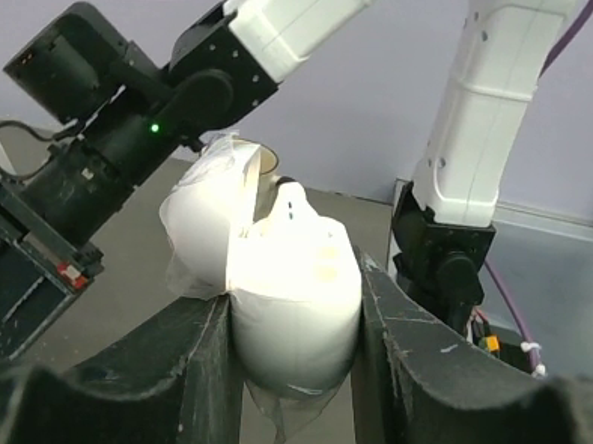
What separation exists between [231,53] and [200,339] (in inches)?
12.11

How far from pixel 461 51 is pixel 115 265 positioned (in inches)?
15.45

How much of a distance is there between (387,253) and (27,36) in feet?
1.971

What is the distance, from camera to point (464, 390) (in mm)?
66

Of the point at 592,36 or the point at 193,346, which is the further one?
the point at 592,36

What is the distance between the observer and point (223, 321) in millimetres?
106

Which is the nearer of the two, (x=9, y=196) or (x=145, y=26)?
(x=9, y=196)

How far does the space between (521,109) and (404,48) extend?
1.135ft

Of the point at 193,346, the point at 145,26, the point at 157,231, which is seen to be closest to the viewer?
the point at 193,346

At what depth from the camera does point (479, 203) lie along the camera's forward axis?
0.464 metres

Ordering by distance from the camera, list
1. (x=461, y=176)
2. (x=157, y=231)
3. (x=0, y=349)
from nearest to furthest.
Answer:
(x=0, y=349) < (x=461, y=176) < (x=157, y=231)

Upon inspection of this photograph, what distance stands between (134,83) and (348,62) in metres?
0.442

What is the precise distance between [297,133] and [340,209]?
140 mm

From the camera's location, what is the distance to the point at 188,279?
0.109 m

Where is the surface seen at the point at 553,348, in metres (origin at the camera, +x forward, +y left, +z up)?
(0.592, -0.256, -0.126)

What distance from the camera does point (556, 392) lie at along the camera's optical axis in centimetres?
3.9

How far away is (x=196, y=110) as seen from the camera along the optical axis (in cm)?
38.0

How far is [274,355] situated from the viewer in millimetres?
100

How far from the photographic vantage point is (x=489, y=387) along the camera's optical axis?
0.068m

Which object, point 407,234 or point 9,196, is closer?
point 9,196

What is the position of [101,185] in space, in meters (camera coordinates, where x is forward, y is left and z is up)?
(0.397, 0.132, 0.025)

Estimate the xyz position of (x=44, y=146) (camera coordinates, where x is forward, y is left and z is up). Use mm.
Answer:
(789, 343, 102)

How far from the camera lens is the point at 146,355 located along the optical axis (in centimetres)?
8.3
